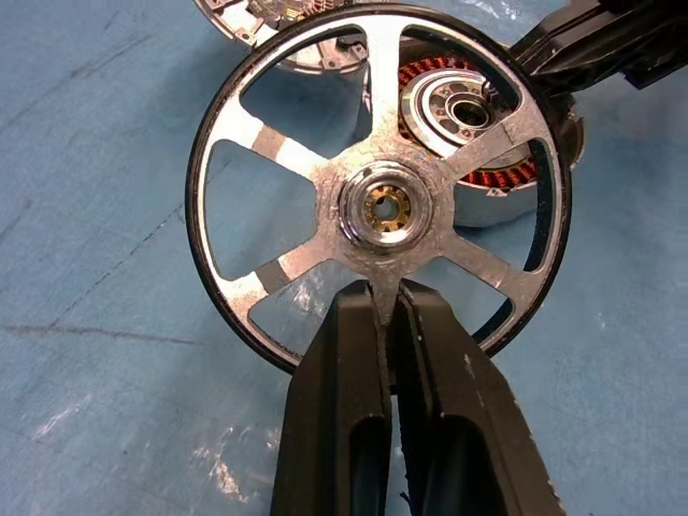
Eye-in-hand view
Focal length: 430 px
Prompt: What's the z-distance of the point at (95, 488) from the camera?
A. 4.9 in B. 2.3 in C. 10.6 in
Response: A. 4.9 in

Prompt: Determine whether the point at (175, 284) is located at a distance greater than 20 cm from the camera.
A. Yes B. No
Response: B. No

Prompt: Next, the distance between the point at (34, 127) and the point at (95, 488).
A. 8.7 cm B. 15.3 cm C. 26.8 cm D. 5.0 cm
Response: B. 15.3 cm

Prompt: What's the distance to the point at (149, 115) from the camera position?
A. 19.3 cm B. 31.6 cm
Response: A. 19.3 cm

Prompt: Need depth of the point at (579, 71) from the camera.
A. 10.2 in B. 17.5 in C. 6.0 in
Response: C. 6.0 in

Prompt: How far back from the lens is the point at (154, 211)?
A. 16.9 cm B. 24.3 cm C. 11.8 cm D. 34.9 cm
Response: A. 16.9 cm

